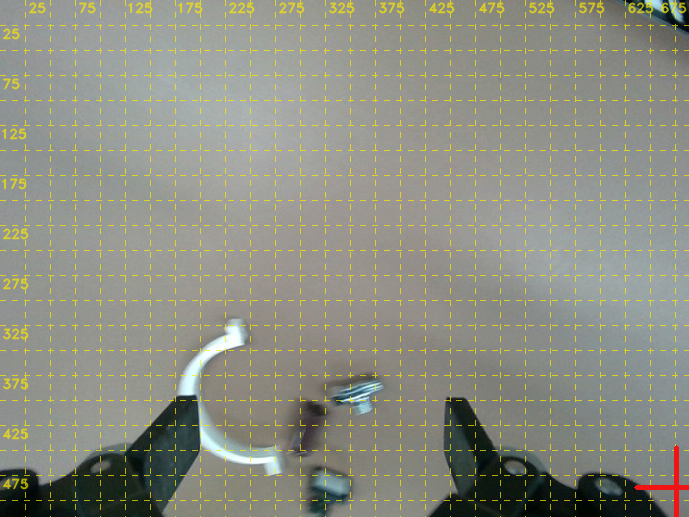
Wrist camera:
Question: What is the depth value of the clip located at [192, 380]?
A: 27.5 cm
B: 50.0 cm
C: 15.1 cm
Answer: B

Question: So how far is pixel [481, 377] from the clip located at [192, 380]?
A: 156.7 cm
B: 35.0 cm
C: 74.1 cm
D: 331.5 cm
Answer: B

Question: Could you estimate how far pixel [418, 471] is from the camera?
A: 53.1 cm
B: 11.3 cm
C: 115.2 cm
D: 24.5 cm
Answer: A

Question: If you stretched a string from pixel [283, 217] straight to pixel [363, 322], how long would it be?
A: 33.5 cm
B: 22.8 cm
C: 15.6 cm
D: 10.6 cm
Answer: C

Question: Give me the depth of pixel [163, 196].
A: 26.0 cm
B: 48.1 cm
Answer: B

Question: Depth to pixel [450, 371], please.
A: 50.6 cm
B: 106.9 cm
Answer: A

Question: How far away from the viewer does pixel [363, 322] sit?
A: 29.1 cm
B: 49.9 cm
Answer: B

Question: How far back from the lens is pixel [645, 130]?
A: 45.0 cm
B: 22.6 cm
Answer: A

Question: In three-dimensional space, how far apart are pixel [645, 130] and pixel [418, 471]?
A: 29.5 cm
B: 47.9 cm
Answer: B

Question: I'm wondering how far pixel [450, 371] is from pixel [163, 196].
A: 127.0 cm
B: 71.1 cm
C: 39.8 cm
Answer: C

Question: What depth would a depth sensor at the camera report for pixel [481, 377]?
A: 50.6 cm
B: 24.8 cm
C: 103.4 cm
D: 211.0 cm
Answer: A

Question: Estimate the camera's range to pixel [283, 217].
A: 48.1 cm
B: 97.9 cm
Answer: A

